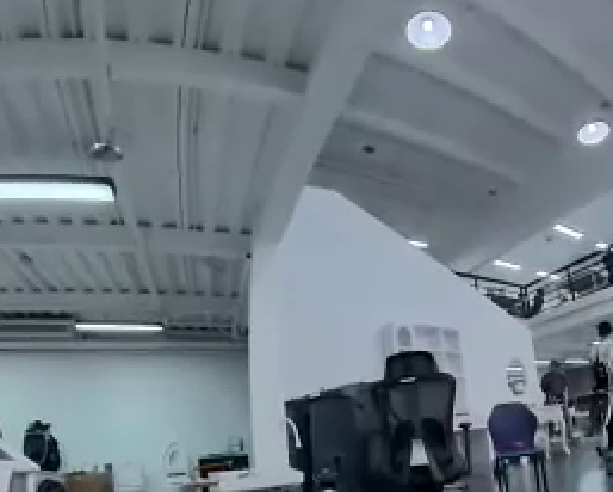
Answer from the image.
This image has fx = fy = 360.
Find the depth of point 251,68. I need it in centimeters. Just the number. 200.1
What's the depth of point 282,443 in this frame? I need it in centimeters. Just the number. 255.5
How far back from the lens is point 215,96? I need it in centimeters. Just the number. 229.5
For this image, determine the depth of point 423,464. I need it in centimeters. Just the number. 167.8
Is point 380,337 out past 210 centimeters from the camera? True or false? True
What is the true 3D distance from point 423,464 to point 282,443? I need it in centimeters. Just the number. 124.0
